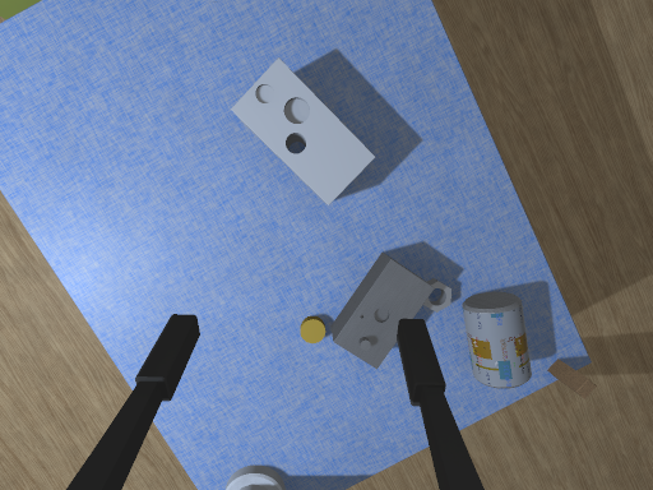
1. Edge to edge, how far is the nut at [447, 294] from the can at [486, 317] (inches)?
0.6
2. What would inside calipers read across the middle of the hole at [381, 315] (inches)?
0.8
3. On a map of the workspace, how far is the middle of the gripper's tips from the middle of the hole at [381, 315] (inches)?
5.7
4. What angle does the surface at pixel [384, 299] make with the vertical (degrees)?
90
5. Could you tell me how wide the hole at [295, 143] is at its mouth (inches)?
0.9
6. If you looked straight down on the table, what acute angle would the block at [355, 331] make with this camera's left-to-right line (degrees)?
56
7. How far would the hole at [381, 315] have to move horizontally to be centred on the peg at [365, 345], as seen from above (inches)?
1.6
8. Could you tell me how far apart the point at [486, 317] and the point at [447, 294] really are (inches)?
2.4
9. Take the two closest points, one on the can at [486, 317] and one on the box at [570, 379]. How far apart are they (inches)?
2.3
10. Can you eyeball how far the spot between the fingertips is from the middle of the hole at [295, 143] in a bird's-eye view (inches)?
4.1
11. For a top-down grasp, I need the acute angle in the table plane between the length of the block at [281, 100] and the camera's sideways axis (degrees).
44
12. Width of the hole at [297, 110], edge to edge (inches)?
1.1
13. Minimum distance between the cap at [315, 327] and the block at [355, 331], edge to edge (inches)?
0.3
